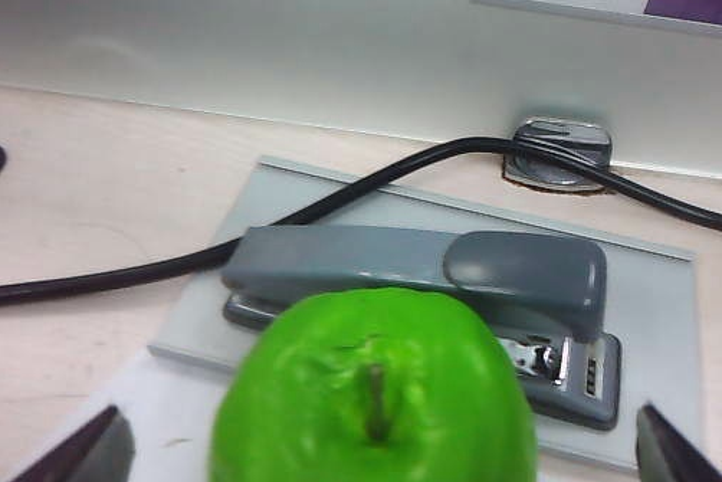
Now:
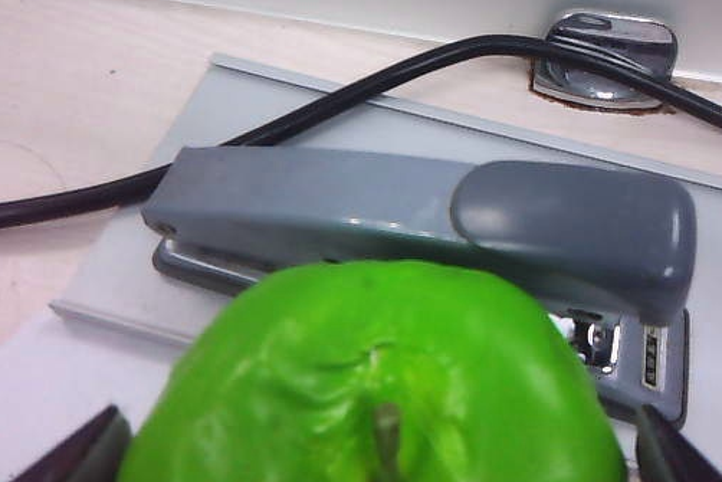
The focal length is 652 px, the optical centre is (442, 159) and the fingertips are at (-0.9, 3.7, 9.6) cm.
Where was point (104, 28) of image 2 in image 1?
[173, 136]
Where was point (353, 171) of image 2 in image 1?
[375, 241]
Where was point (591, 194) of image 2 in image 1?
[538, 253]
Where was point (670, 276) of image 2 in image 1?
[588, 305]
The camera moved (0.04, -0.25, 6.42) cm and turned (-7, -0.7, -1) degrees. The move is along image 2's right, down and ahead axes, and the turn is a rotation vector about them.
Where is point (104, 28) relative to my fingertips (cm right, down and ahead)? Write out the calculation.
In image 1: (173, 136)
Lens distortion: small
With the camera's turn undone = (173, 136) rotated by (7, 0.7, 1) degrees = (180, 51)
Disparity in x = 180 - 104 = 76 px
Pixels from centre = 180 - 442 = -262 px
Depth = (focal length * move right - pixels from centre * move ahead) / disparity = (652 * 0.04 - (-262) * 6.42) / 76 = (26.08 - (-1682.04)) / 76 = 1708.12 / 76 = 22.5 cm
Right of the camera = (x - centre x) * depth / focal length = (104 - 442) * 22.5 / 652 = -11.7 cm
Down from the camera = (y - centre y) * depth / focal length = (28 - 159) * 22.5 / 652 = -4.5 cm
From the fingertips = (right, down, depth) - fingertips = (-11.7, -4.5, 22.5) - (-0.9, 3.7, 9.6) = (-10.8, -8.2, 12.9) cm
Between the fingers? no
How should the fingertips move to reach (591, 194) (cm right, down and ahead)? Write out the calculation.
In image 1: (538, 253)
Lens distortion: small
With the camera's turn undone = (538, 253) rotated by (7, 0.7, 1) degrees = (544, 175)
Disparity in x = 544 - 591 = -47 px
Pixels from centre = 544 - 442 = 102 px
Depth = (focal length * move right - pixels from centre * move ahead) / disparity = (652 * 0.04 - 102 * 6.42) / (-47) = (26.08 - 654.84) / (-47) = -628.76 / (-47) = 13.4 cm
Right of the camera = (x - centre x) * depth / focal length = (591 - 442) * 13.4 / 652 = 3.1 cm
Down from the camera = (y - centre y) * depth / focal length = (194 - 159) * 13.4 / 652 = 0.7 cm
From the fingertips = (right, down, depth) - fingertips = (3.1, 0.7, 13.4) - (-0.9, 3.7, 9.6) = (4.0, -3.0, 3.8) cm
Between the fingers? no
